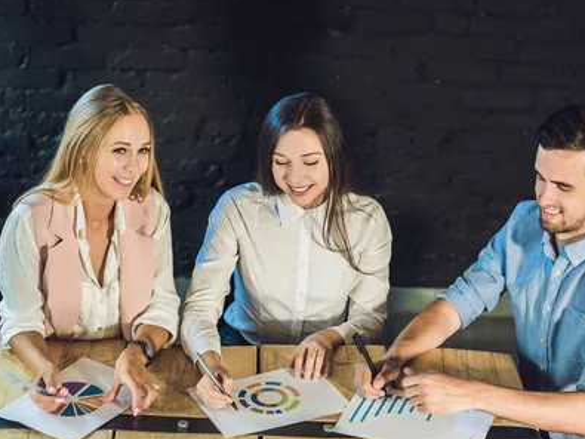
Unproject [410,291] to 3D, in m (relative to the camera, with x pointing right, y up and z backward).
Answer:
(0.52, -0.31, -4.05)

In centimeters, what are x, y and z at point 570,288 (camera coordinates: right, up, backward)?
(70, -17, -233)

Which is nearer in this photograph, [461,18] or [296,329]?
[296,329]

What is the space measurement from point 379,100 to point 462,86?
1.09 ft

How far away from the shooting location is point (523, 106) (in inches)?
146

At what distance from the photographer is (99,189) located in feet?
8.14

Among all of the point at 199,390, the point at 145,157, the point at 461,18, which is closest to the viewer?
the point at 199,390

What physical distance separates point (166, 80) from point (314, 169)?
1336mm

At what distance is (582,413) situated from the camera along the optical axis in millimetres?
2051

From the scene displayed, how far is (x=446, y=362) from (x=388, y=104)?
5.39 ft

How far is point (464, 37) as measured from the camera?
11.9 feet

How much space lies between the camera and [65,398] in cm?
202

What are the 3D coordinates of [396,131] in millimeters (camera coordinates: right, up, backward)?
(420, 357, -3763)

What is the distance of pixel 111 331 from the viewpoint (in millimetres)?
2529

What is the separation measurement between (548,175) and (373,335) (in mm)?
681

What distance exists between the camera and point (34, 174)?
3.87 meters

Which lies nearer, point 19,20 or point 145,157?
point 145,157

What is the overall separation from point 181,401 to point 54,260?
587 millimetres

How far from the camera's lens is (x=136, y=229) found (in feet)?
8.29

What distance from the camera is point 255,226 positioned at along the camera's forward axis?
8.79 ft

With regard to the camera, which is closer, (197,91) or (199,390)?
(199,390)

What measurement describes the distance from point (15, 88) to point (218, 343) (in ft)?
6.17

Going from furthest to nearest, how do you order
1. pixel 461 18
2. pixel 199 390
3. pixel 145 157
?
pixel 461 18, pixel 145 157, pixel 199 390
